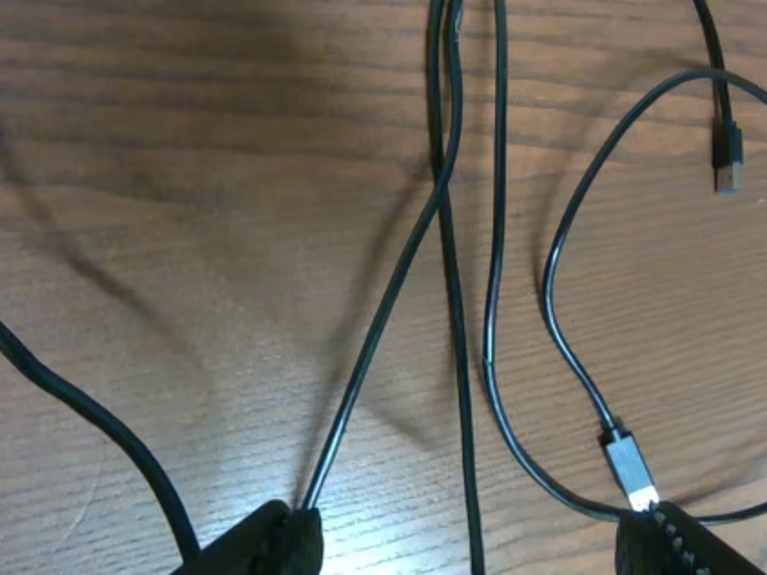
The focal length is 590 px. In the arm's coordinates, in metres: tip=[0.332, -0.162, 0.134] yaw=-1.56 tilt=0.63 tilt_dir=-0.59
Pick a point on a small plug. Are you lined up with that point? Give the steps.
Small plug: at (728, 135)
Spot straight below the gripper: (330, 434)
Error right in the image ≈ 0.193 m
Error up in the image ≈ 0.144 m
Image right, in the arm's axes = (cos(yaw), sin(yaw)) = (cos(-1.56), sin(-1.56)) = (0.011, -1.000)
Image up, in the arm's axes = (-sin(yaw), cos(yaw)) = (1.000, 0.011)
Move = error right × image right + error up × image up = 0.193 × (0.011, -1.000) + 0.144 × (1.000, 0.011) = (0.146, -0.191) m
Target = tip + move = (0.332, -0.162) + (0.146, -0.191) = (0.478, -0.353) m
Distance to move = √(0.146² + (-0.191)²) = 0.240 m
Lined up (within 0.02 m)? 0.240 ≥ 0.02, so no
